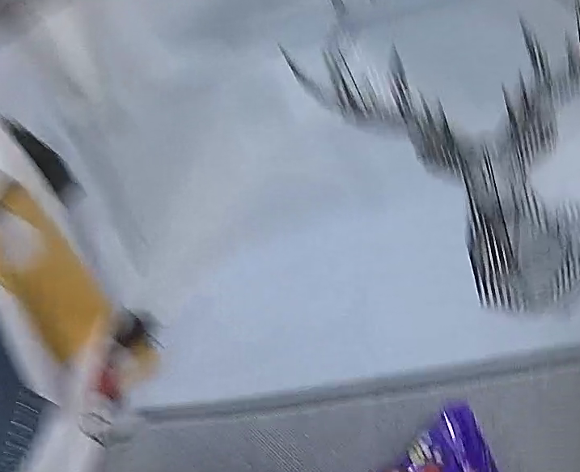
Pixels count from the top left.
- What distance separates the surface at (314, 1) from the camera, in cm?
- Looks like 32.7 cm.
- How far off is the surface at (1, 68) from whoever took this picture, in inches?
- I'd estimate 14.0 in.
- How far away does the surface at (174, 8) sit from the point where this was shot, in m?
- It's roughly 0.337 m from the lens.
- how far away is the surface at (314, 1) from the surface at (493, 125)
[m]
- Best guess: 0.121 m.
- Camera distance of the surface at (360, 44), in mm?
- Roughly 331 mm.
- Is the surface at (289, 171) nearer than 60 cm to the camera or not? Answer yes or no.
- yes
